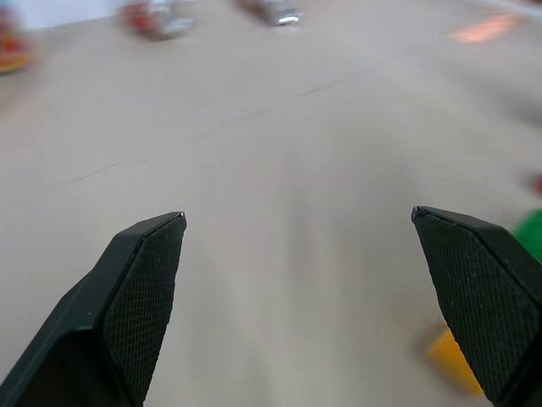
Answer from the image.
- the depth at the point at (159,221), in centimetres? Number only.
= 8.7
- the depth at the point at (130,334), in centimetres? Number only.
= 6.4
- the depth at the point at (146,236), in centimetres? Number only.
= 7.5
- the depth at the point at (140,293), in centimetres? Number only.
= 6.8
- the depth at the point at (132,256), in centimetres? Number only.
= 6.8
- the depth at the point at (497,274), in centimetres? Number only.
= 6.5
